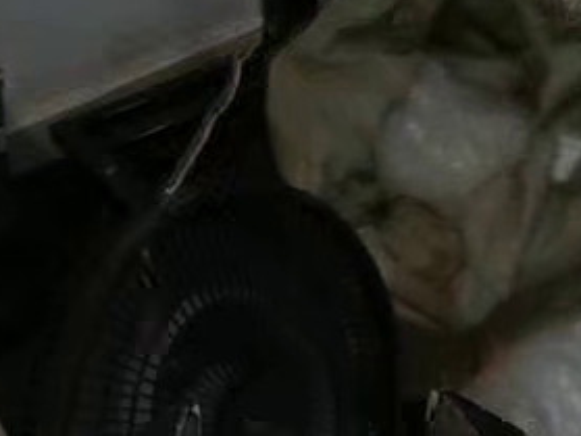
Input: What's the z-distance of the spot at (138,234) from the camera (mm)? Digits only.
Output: 504
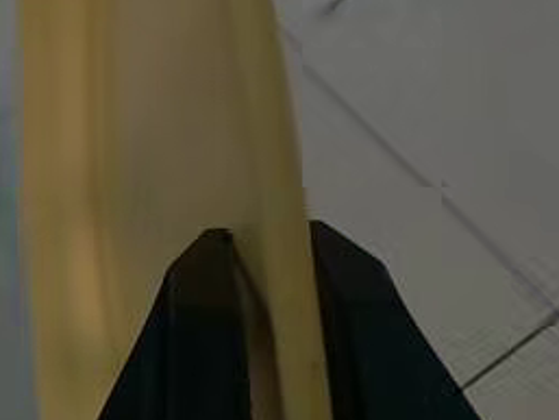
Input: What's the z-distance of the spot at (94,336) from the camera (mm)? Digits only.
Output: 197
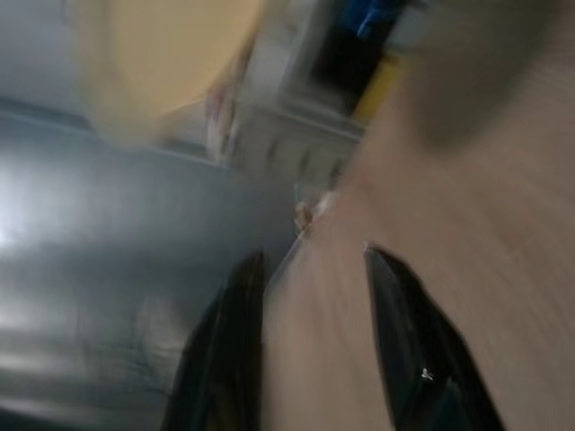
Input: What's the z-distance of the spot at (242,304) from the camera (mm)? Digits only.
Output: 76
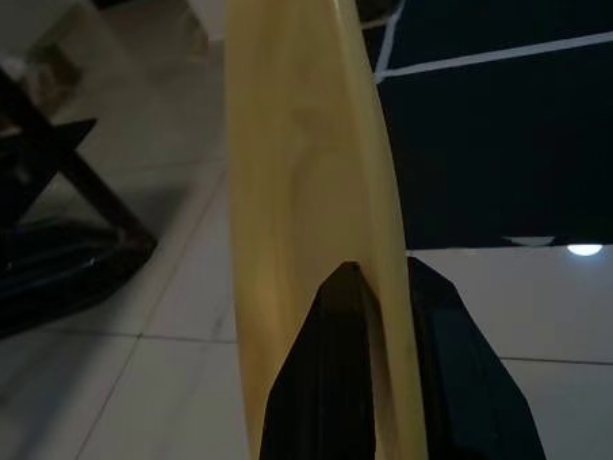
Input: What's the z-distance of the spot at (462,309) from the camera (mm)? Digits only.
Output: 83
